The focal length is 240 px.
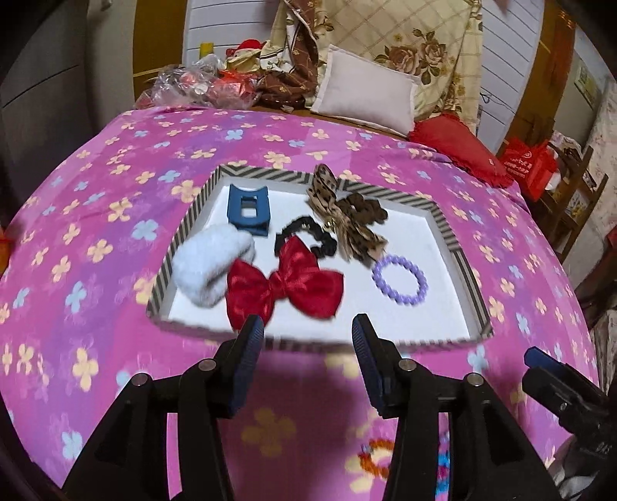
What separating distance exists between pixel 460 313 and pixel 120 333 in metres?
0.371

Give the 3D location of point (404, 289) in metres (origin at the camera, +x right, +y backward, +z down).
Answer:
(0.109, -0.254, 0.034)

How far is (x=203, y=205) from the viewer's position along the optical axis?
258 millimetres

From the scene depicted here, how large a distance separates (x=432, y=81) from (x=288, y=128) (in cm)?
77.6

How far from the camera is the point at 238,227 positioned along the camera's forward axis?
0.251 metres

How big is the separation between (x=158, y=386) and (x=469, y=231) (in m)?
0.477

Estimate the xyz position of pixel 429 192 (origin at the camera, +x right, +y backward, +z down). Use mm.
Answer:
(244, -426, -135)

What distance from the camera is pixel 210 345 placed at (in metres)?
0.181

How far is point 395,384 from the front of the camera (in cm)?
6.8

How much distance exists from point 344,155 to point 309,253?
287 millimetres

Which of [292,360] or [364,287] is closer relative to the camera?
[292,360]

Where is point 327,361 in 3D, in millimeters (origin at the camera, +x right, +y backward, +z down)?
(16, -191, 88)

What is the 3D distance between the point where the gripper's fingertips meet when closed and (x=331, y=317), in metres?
0.092

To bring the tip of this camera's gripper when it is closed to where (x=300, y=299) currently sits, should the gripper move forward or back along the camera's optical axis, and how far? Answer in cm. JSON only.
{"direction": "forward", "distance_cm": 7.6}

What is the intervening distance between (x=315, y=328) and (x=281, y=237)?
107 millimetres

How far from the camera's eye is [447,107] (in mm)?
759

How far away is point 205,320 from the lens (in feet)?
0.628

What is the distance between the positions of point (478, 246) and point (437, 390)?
0.389m

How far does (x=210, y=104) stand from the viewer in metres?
0.625

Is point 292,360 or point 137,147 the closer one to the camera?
point 292,360

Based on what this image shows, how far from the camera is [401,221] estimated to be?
335 millimetres

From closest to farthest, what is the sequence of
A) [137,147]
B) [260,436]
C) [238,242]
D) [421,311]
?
[260,436] → [238,242] → [421,311] → [137,147]

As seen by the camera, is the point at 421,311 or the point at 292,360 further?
the point at 421,311

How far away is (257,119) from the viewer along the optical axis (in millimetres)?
542

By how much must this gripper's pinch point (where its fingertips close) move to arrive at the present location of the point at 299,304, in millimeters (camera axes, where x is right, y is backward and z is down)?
(-8, -77, 5)

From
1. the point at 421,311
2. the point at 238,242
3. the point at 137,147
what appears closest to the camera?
the point at 238,242

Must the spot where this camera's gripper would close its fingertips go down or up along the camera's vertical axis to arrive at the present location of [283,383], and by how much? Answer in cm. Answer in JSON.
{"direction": "down", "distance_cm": 6.6}
